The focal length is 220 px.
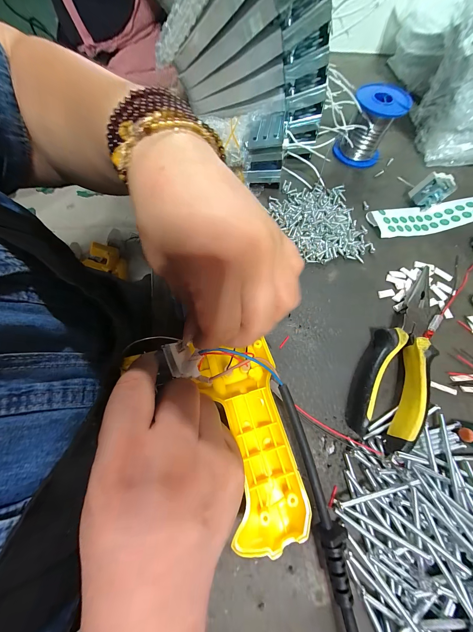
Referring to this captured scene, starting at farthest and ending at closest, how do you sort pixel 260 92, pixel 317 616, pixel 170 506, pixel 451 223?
pixel 451 223 > pixel 260 92 > pixel 317 616 > pixel 170 506

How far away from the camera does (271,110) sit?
25.0cm

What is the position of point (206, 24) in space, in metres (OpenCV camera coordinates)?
(-0.028, -0.272, 0.207)

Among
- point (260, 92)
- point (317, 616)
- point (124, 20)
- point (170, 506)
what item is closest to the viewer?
point (170, 506)

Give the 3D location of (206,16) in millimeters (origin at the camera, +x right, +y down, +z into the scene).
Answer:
(-27, -273, 202)

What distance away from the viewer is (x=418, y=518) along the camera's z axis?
153mm

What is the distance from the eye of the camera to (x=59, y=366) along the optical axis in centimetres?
14.1

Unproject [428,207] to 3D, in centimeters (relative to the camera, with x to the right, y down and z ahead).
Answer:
(24.6, -13.9, 28.3)

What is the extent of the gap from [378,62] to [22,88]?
0.638 metres

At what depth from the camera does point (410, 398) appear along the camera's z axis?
0.184m

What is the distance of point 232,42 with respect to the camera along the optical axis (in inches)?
8.43

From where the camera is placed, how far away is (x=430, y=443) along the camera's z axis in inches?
7.20

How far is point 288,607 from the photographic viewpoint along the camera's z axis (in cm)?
14.4

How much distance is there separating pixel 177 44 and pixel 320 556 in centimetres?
45.7

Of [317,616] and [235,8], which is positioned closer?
[317,616]

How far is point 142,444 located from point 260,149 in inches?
10.92

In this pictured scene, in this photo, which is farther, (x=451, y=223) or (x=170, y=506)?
(x=451, y=223)

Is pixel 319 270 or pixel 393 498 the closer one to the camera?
pixel 393 498

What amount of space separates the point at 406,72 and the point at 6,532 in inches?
28.17

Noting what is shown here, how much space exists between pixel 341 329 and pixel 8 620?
269 mm

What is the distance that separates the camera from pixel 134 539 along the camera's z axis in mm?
89

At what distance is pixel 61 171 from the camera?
8.53 inches

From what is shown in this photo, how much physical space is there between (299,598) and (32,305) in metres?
0.258
